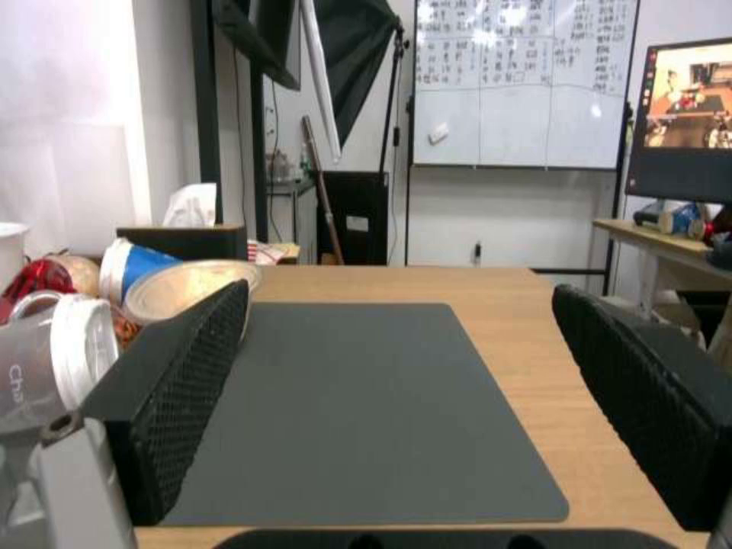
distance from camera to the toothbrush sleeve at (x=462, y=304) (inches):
can't see any toothbrush sleeve
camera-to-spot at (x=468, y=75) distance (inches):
98
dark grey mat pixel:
(x=380, y=396)
